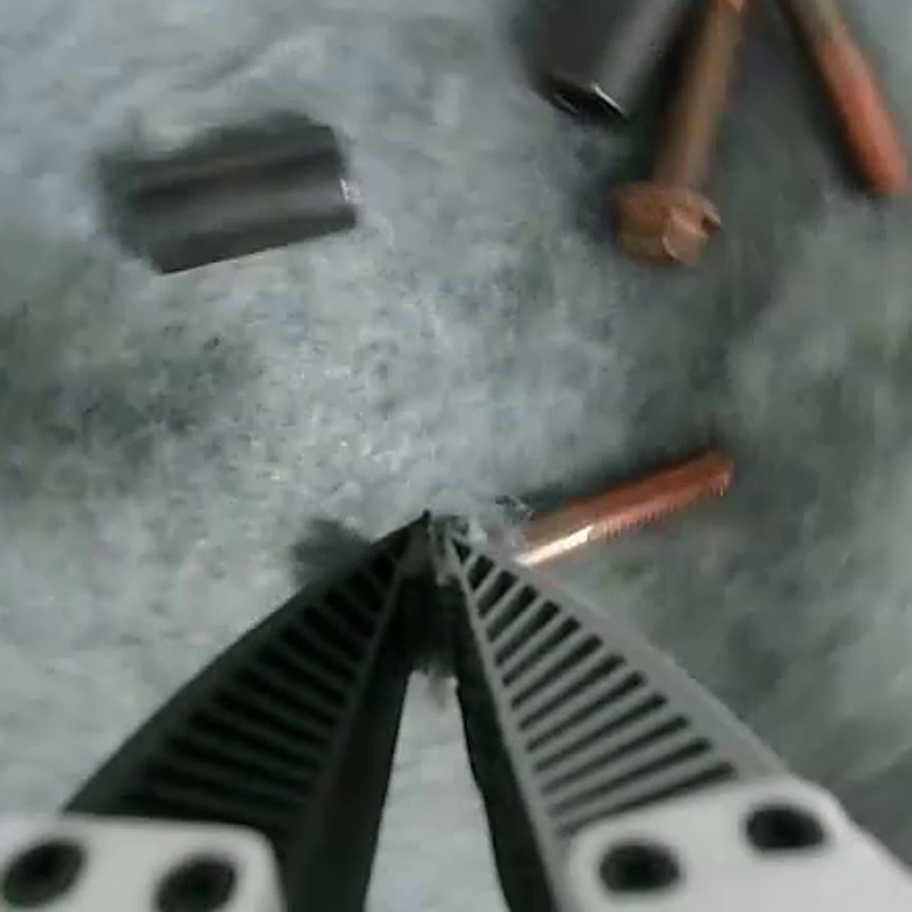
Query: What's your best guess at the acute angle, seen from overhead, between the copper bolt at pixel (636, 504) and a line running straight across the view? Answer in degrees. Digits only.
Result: 18
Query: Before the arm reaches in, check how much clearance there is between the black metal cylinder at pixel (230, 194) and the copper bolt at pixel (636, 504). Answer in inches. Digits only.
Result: 2.4
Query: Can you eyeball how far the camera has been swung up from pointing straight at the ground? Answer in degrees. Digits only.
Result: 9
